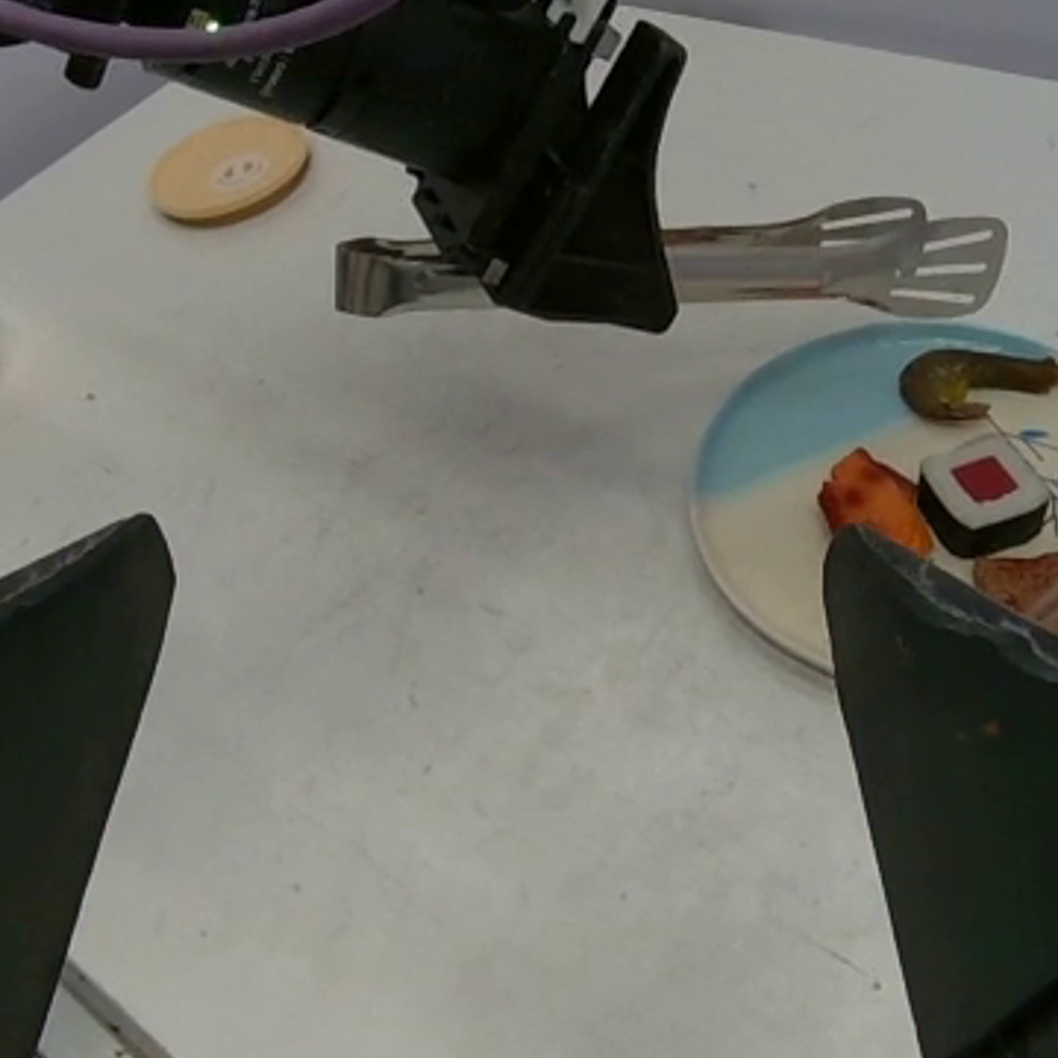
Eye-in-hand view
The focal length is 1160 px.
For my lab report, what is the width of the food @ (983, 492)?
Answer:
Roughly 4.7 centimeters.
please estimate depth for the plate @ (824, 404)
Answer:
Roughly 55.2 centimeters.
how far away is the food @ (983, 492) from the plate @ (824, 404)
Answer:
Roughly 10.2 centimeters.
